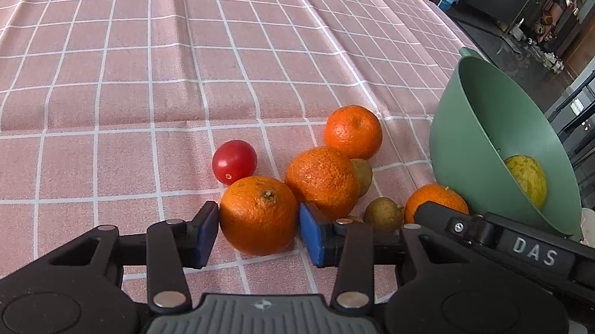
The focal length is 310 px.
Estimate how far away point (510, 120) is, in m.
0.276
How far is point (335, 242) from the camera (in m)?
0.099
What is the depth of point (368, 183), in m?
0.195
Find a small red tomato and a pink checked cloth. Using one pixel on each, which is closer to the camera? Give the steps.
Small red tomato: at (233, 162), depth ≈ 17.9 cm
Pink checked cloth: at (87, 82), depth ≈ 20.4 cm
Depths: 17.9 < 20.4
Answer: small red tomato
